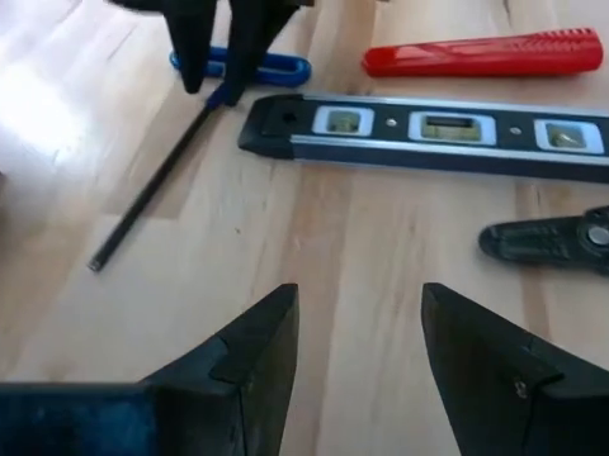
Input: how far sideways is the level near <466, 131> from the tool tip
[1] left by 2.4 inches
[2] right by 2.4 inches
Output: 2
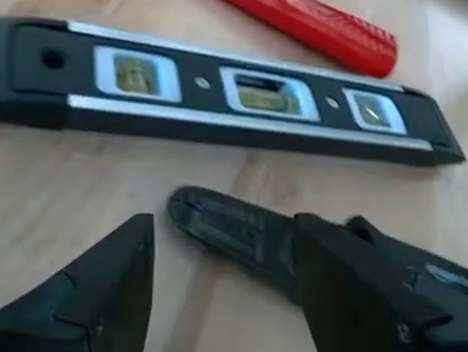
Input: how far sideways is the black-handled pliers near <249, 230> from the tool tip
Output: Right by 0.4 inches.
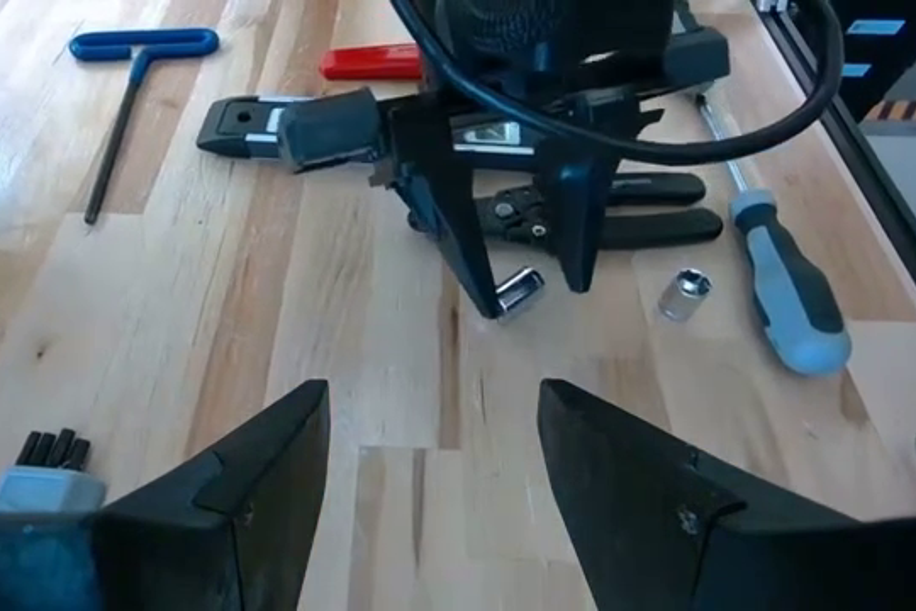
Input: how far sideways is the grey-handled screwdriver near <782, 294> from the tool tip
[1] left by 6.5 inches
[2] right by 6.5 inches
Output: 2
